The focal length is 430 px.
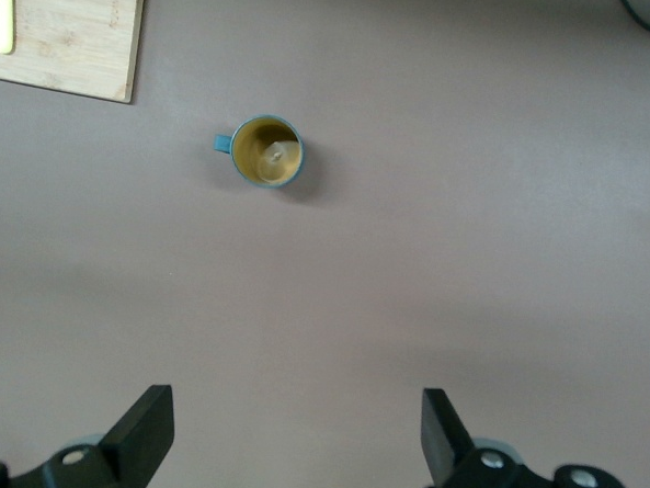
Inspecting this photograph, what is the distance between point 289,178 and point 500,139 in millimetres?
285

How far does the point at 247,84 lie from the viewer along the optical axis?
55.9 cm

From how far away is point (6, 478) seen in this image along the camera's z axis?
10.4cm

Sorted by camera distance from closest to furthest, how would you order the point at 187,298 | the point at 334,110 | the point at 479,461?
the point at 479,461, the point at 334,110, the point at 187,298

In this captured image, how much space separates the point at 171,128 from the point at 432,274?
16.03 inches

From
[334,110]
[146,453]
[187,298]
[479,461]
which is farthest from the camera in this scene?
[187,298]

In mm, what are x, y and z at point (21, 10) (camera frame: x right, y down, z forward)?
(-385, -296, 537)

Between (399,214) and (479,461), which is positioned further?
(399,214)

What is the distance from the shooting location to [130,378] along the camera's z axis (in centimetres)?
62.1

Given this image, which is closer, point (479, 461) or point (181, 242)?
point (479, 461)

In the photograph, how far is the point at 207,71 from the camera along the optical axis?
558mm

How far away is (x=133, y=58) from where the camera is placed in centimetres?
55.0

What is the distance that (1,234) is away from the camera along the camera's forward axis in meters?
0.595

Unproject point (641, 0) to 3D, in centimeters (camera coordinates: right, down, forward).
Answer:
(40.5, -31.1, 53.4)

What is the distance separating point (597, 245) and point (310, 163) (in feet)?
1.351

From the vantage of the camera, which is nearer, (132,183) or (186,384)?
(132,183)

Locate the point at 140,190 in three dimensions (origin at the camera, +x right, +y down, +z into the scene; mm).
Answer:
(-252, -74, 582)

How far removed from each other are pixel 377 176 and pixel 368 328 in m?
0.214

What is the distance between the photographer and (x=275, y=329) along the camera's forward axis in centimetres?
60.5

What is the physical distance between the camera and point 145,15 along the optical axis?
0.549 m

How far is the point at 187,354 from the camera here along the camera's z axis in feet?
2.014

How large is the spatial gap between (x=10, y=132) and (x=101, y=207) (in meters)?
0.156

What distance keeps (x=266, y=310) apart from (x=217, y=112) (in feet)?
0.916
